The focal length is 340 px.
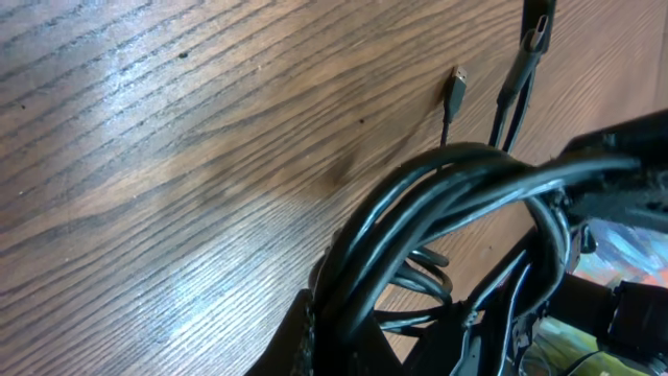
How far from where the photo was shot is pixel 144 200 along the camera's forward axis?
0.493ft

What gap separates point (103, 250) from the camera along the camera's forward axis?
0.475 ft

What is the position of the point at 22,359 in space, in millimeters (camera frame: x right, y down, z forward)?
(-126, 69, 136)

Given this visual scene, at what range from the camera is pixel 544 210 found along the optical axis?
0.101m

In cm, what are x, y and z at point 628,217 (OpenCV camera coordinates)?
(8.9, 0.9, 10.2)

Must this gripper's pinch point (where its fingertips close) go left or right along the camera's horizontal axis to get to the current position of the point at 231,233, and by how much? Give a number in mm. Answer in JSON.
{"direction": "left", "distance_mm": 54}

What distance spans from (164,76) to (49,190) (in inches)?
2.47

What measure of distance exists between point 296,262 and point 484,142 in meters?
0.218

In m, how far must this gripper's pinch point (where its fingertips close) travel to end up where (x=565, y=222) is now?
0.076

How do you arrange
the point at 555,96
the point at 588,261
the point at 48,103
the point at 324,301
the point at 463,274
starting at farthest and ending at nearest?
the point at 588,261 > the point at 555,96 > the point at 463,274 > the point at 48,103 > the point at 324,301

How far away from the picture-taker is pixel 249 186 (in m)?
0.181

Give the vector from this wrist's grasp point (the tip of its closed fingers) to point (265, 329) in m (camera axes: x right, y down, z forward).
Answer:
(-0.042, 0.053, 0.113)

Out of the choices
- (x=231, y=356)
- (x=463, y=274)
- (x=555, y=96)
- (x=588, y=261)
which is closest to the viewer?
(x=231, y=356)

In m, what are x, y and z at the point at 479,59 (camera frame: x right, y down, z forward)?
(0.123, -0.110, 0.286)

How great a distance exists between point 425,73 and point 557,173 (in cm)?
17.6

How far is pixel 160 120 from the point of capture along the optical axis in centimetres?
14.7

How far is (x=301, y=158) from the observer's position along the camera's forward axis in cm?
19.7

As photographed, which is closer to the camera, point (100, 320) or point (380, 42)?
point (100, 320)

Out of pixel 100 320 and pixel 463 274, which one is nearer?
pixel 100 320

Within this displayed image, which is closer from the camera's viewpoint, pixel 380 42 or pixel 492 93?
pixel 380 42

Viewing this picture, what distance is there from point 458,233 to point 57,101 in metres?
0.311

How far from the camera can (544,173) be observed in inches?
3.52

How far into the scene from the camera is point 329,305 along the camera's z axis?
7.9 cm

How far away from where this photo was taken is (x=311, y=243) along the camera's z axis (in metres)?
0.216

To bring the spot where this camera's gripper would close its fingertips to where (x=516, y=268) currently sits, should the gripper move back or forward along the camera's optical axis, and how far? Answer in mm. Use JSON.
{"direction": "forward", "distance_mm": 24}

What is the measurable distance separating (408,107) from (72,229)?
20.6cm

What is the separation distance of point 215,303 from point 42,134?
11.0 cm
